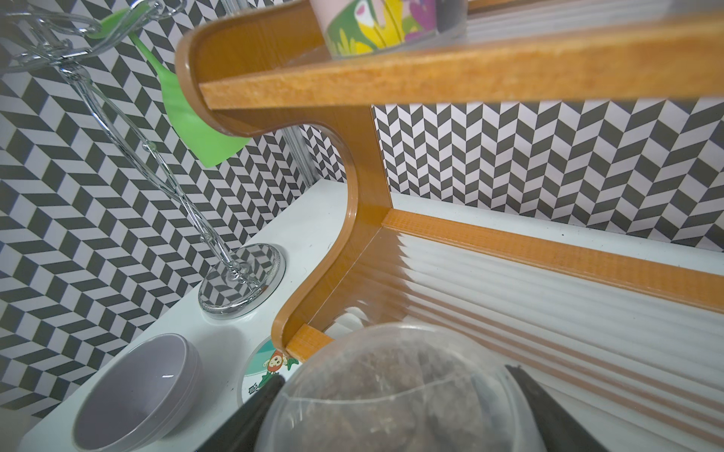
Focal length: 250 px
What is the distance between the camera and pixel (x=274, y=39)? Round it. About 12 centimeters
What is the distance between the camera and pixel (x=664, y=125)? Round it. About 28 centimeters
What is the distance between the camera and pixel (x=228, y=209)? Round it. About 55 centimeters
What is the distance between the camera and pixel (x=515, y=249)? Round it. About 19 centimeters
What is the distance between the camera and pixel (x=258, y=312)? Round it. About 39 centimeters
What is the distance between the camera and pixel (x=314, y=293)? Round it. About 18 centimeters
